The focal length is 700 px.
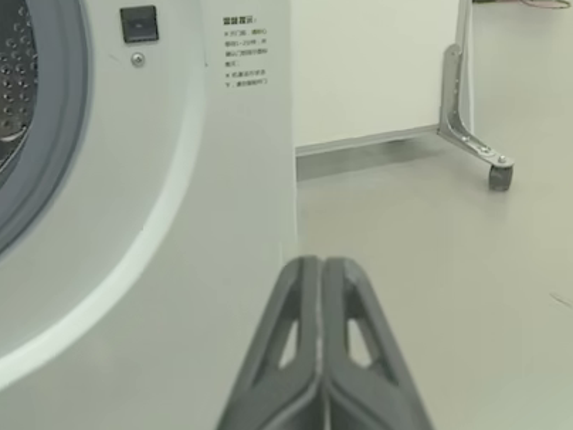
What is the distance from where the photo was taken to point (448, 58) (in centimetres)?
132.4

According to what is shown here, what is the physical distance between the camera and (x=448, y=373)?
85.9cm

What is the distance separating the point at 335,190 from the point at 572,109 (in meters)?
0.71

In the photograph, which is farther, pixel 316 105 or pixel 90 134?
pixel 316 105

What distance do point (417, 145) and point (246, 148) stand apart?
101.6 centimetres

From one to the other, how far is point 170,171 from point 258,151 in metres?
0.06

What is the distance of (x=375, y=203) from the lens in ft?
4.07

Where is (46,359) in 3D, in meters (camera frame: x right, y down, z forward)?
(-0.171, 0.104, 0.508)

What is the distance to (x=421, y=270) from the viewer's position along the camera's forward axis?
3.478ft

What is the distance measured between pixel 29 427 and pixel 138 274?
144 millimetres

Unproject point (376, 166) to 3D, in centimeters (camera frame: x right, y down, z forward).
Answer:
(17.8, -9.4, 137.0)

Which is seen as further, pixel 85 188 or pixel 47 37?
pixel 85 188

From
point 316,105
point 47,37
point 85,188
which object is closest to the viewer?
point 47,37

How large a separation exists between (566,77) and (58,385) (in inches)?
66.02

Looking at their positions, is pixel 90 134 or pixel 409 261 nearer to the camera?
pixel 90 134

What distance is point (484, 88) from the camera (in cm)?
177.9

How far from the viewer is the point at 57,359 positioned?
510 millimetres

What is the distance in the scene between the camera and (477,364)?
872mm

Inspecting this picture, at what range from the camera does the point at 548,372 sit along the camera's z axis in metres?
0.85

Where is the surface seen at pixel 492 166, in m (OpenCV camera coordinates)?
(0.380, -0.088, 1.274)

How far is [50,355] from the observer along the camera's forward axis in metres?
0.51

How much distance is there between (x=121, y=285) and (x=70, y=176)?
3.45 inches

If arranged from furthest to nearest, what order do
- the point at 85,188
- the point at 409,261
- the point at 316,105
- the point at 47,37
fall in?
the point at 316,105
the point at 409,261
the point at 85,188
the point at 47,37
